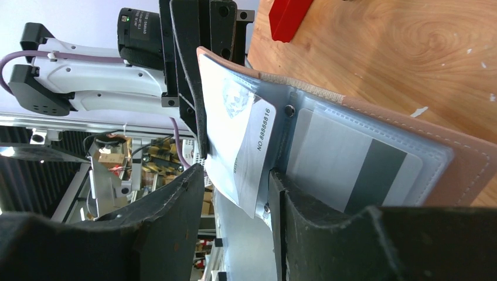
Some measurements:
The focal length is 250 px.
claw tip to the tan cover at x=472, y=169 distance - 10.5 centimeters
